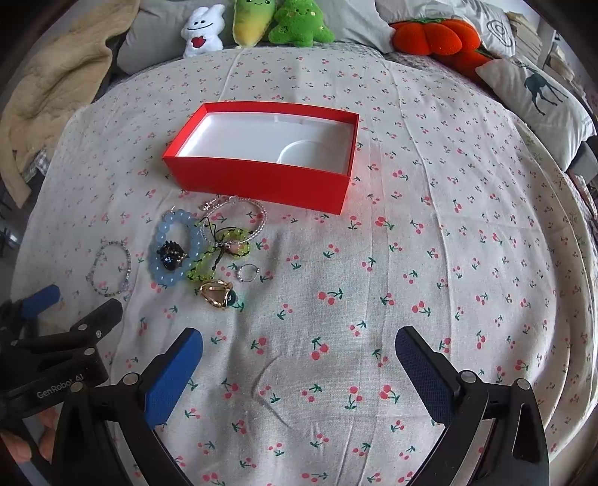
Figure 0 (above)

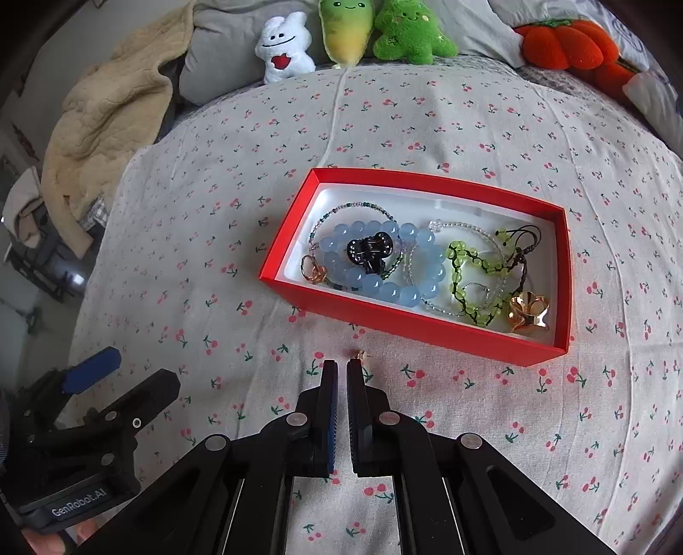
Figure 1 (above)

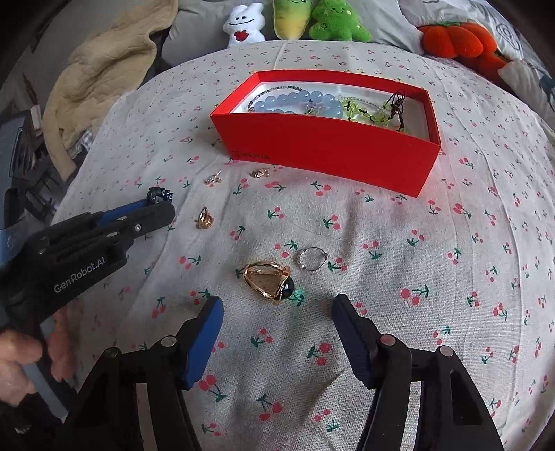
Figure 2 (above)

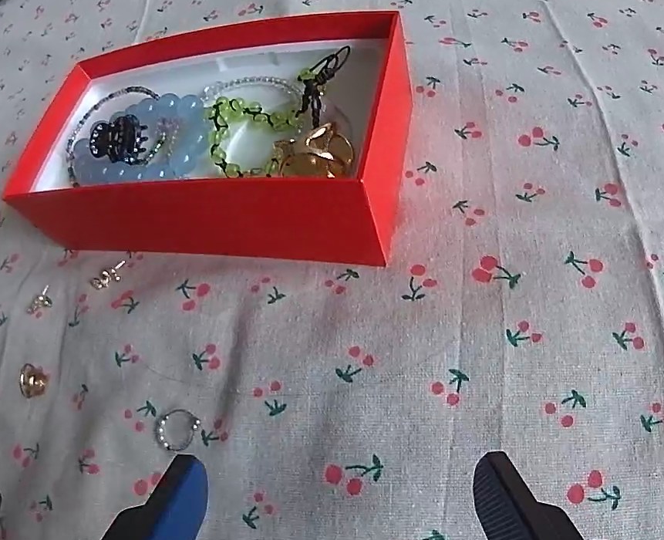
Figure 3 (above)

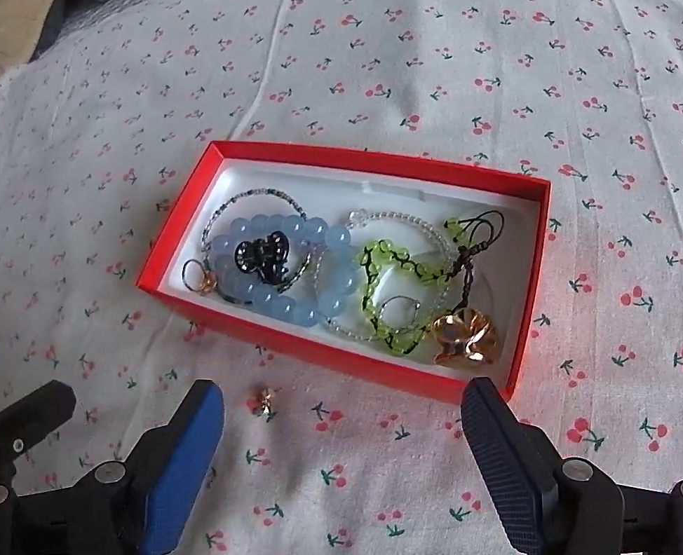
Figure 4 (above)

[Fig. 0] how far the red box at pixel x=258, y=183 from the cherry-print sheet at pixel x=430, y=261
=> about 0.173 m
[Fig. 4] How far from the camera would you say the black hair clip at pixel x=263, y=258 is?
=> about 0.190 m
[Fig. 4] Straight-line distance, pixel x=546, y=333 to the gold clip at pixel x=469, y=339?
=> about 0.071 m
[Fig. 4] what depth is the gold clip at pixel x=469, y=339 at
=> about 0.146 m
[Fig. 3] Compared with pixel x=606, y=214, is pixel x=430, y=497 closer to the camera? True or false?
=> true
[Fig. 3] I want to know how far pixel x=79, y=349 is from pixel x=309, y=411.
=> about 0.117 m
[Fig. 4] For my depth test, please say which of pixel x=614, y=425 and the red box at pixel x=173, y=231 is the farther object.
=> the red box at pixel x=173, y=231
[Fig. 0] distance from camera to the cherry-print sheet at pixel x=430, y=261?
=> about 0.190 m
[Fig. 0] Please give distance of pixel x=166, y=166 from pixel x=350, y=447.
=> about 0.345 m
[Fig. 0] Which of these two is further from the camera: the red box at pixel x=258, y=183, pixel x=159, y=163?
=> pixel x=159, y=163
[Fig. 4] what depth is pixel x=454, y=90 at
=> about 0.270 m
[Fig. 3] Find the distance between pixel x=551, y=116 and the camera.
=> about 0.203 m
